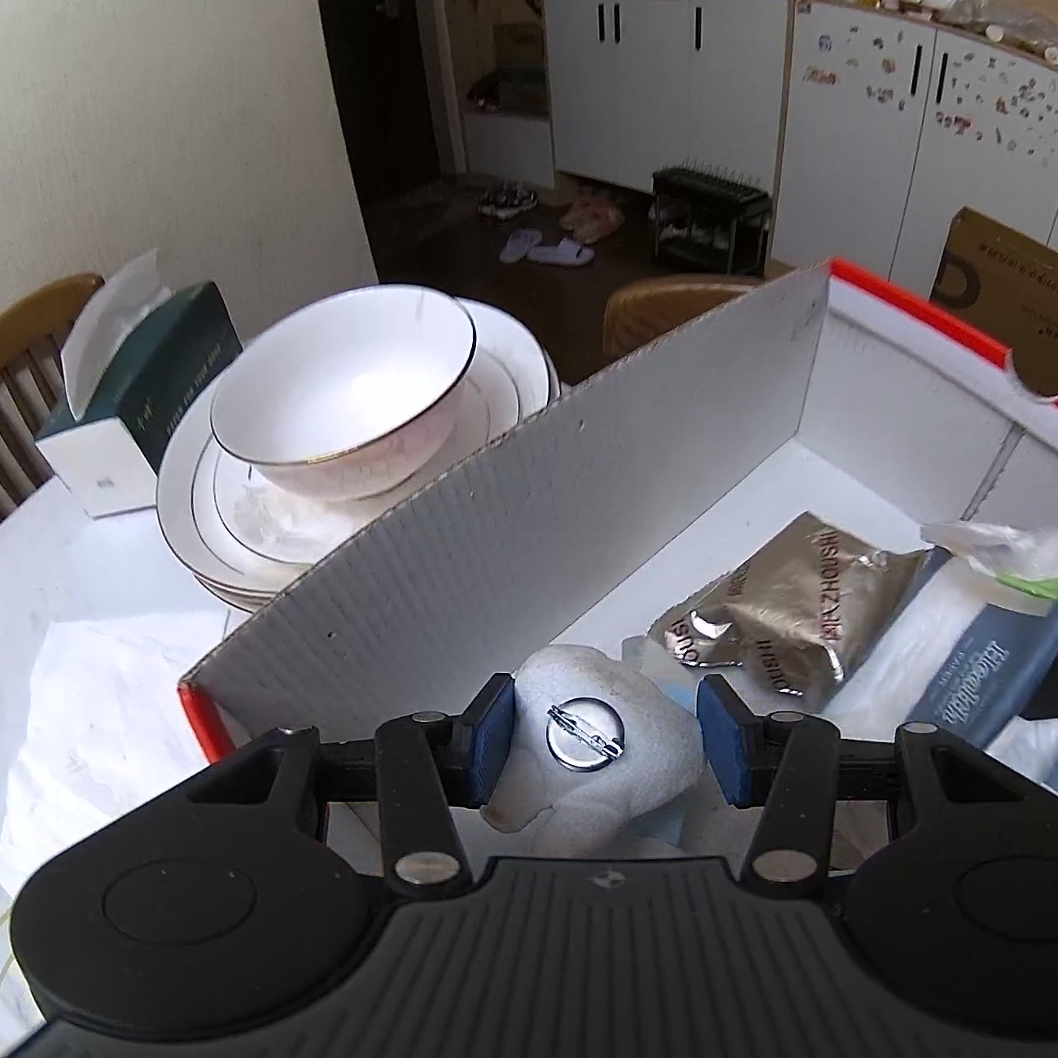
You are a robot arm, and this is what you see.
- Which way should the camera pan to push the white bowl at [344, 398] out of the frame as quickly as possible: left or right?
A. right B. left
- A
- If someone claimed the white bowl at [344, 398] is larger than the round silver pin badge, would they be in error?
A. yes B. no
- B
